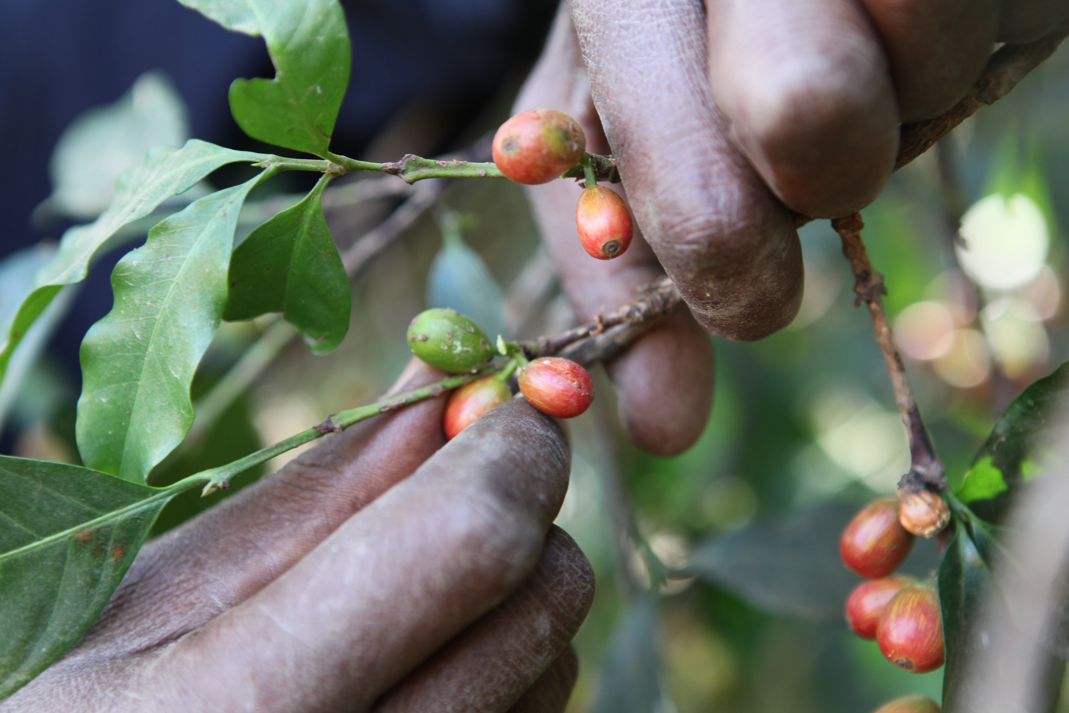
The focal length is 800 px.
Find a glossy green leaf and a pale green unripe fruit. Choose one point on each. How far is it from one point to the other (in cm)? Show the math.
Glossy green leaf: pixel (155, 337), depth ≈ 12.3 cm
Pale green unripe fruit: pixel (449, 341), depth ≈ 13.8 cm
Gap across the image ≈ 4.3 cm
Depth gap = 13.8 − 12.3 = 1.5 cm
Total distance = √(gap across the image² + depth gap²) = √(4.3² + 1.5²) = 4.6 cm
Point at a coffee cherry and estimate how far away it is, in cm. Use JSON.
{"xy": [538, 145], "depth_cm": 11.2}
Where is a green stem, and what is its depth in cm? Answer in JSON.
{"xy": [324, 429], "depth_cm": 13.6}
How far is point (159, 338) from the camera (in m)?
0.122
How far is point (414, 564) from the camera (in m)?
0.108
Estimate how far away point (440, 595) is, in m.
0.109
